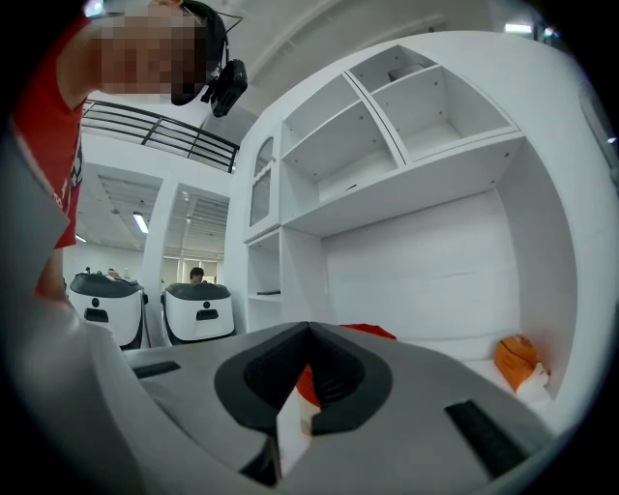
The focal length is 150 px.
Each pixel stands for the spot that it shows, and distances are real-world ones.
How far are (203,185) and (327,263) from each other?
216.7 centimetres

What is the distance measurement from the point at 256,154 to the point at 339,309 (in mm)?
930

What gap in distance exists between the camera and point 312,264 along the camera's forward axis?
55.8 cm

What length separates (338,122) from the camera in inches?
15.95

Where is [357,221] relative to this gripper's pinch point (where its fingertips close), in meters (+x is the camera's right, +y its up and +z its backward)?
(0.167, 0.138, -0.375)

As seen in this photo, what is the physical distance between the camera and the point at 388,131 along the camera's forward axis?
0.265 meters

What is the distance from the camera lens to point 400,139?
248 mm

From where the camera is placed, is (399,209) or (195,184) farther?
(195,184)

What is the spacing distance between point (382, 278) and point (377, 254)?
84 mm

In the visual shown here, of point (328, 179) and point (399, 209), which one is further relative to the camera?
point (328, 179)

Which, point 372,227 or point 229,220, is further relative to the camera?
point 229,220

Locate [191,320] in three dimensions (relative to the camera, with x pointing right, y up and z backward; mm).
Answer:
(-830, -514, -787)

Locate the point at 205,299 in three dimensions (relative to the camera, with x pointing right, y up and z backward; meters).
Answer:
(-0.767, -0.385, -0.905)

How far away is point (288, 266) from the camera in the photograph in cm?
47.4

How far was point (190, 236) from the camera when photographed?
3043 millimetres

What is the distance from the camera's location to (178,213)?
2247 mm

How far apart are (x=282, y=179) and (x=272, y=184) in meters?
0.048

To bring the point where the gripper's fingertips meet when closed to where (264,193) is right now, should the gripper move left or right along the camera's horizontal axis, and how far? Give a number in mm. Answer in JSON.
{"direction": "left", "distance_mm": 190}

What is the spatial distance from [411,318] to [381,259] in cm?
21.5

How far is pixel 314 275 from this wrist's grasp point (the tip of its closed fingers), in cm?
45.0

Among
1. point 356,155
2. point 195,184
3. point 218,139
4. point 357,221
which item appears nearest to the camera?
point 357,221

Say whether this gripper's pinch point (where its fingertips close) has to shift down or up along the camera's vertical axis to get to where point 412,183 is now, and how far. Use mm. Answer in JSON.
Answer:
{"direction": "up", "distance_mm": 195}

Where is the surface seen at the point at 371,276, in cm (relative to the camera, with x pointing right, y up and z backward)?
(21.5, -10.3, -48.5)

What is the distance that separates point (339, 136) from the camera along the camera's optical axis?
0.461 m

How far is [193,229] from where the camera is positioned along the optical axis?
2887mm

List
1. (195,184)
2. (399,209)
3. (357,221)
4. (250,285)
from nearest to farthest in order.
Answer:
(399,209) → (357,221) → (250,285) → (195,184)

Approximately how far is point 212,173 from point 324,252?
7.488 feet
